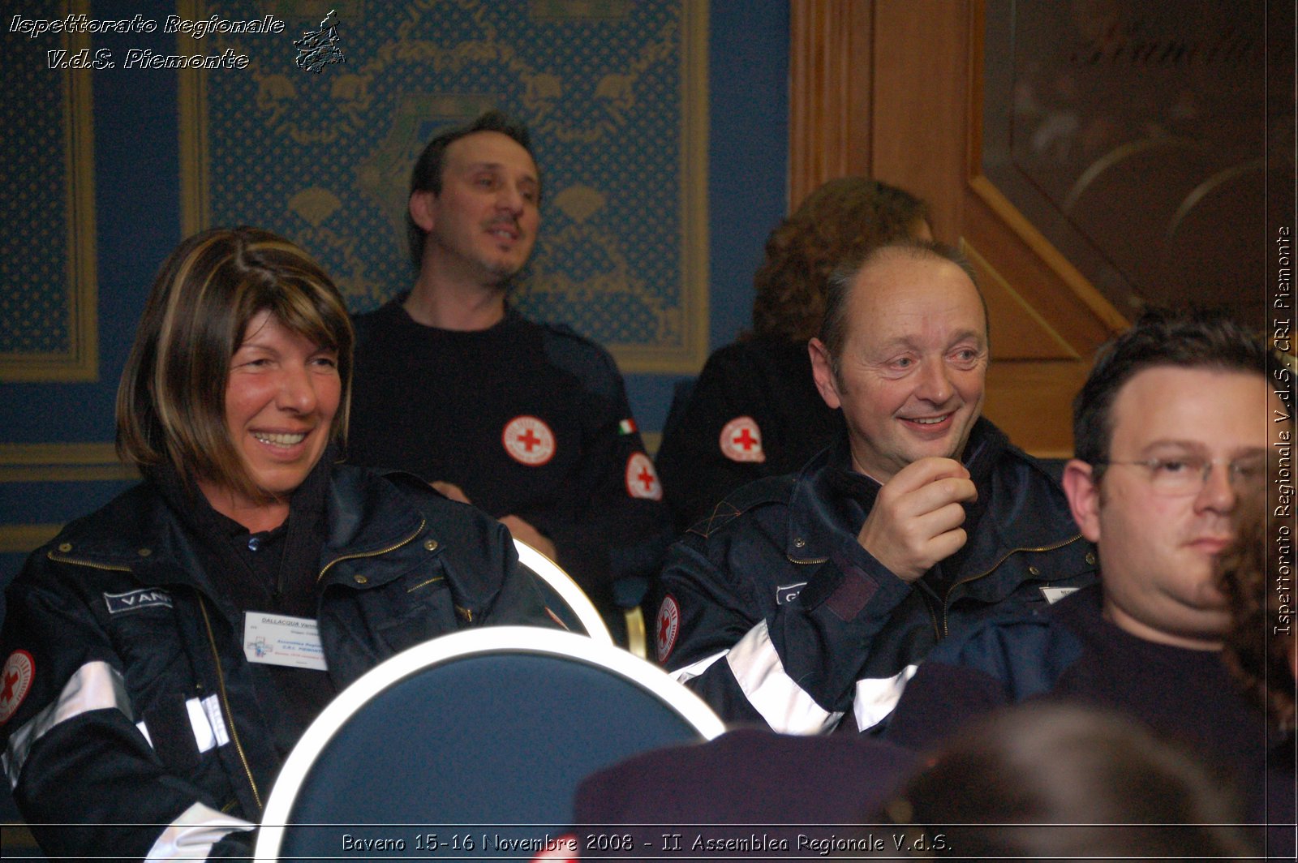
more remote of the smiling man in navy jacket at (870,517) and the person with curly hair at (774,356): person with curly hair
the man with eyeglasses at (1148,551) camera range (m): 1.3
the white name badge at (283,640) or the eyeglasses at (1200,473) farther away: white name badge
